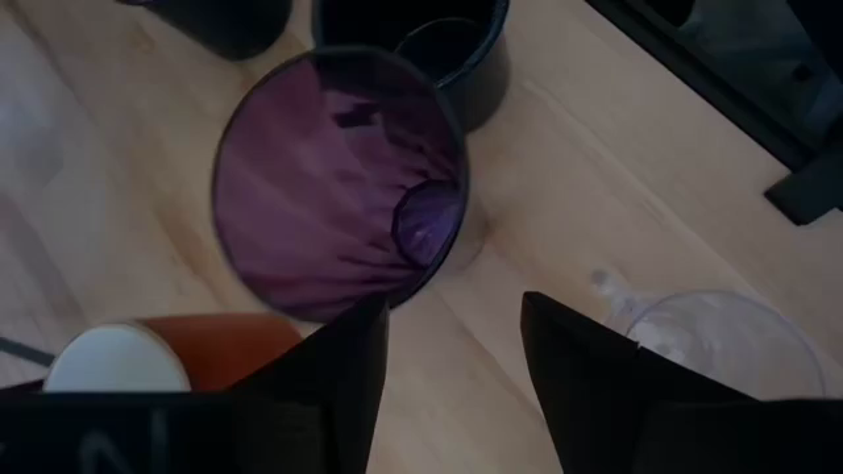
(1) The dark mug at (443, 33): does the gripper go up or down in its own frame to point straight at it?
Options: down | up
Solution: up
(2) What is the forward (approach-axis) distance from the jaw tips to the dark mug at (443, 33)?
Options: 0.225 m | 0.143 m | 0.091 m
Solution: 0.225 m
